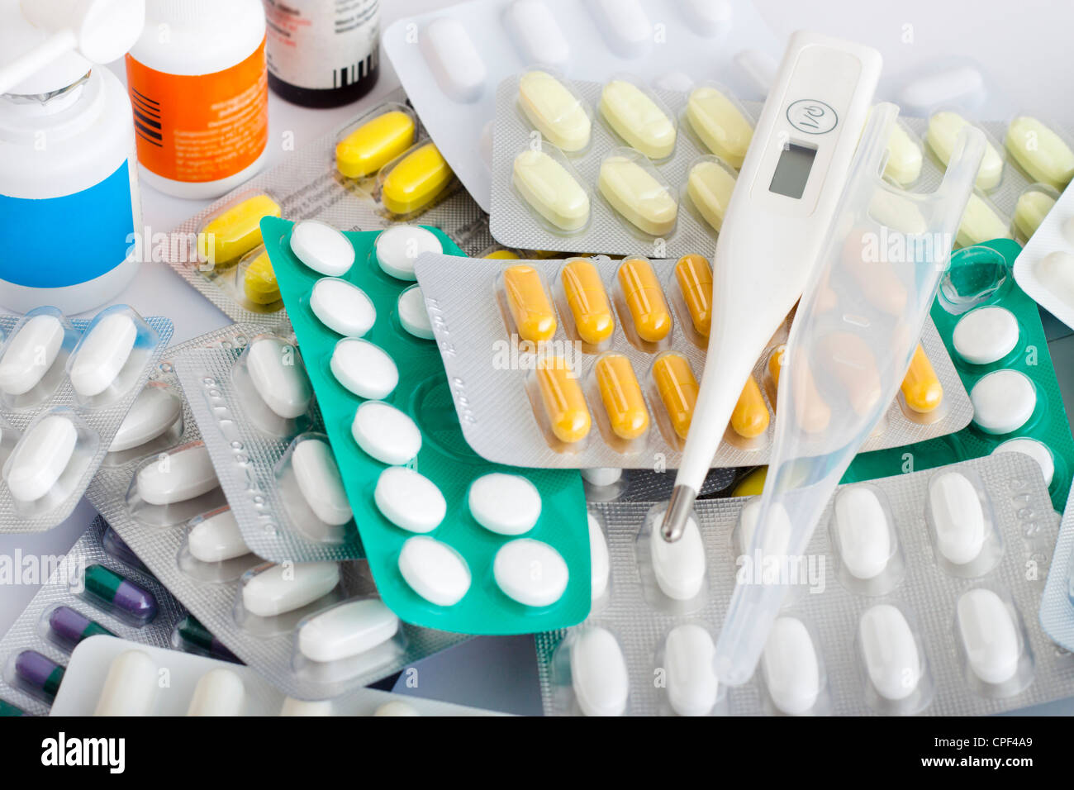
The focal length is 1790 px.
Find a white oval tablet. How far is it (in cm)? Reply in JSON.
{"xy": [347, 630], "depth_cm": 34.2}
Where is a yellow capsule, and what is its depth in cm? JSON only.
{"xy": [622, 396], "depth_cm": 36.3}
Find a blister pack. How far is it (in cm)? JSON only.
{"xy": [613, 362], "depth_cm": 37.1}
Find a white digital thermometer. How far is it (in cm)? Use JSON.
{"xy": [773, 228], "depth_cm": 38.3}
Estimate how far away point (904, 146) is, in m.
0.425
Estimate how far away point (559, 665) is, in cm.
34.8
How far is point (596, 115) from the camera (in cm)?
43.1
